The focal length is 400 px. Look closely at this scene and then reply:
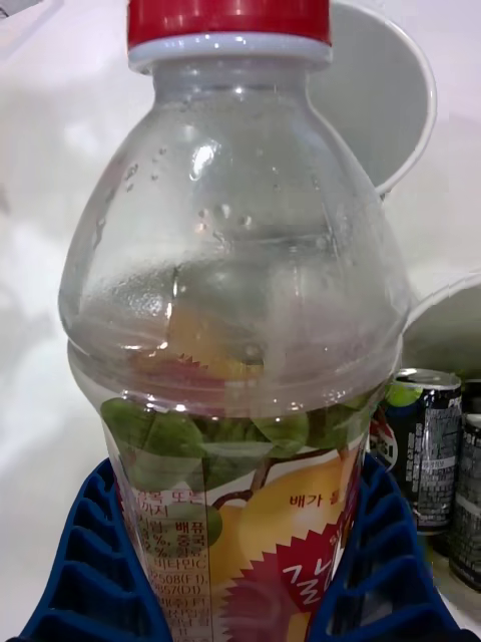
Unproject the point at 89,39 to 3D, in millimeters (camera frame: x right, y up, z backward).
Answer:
(-240, 466, -638)

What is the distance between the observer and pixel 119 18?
0.646 m

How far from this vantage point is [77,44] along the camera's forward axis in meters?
0.636

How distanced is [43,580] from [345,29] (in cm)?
59.6

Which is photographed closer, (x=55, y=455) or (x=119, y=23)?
(x=55, y=455)

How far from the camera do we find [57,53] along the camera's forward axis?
63.4 cm

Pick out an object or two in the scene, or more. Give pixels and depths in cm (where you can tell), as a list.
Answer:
- red cap (227,20)
- dark can (426,450): 26.1 cm

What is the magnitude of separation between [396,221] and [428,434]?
32.6 cm

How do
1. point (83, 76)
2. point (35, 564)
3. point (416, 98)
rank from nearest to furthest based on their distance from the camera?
1. point (416, 98)
2. point (35, 564)
3. point (83, 76)

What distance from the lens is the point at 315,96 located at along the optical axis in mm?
381

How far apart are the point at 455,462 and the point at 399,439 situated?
0.042 m

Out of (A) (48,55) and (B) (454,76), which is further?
(A) (48,55)

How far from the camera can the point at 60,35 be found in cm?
64.5

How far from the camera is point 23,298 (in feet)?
1.673

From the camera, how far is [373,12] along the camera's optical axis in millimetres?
294

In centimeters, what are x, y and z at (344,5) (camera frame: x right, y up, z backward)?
(8.4, 24.7, -30.1)

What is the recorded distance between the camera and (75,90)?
0.608m

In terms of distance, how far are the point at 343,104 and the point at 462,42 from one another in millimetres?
373
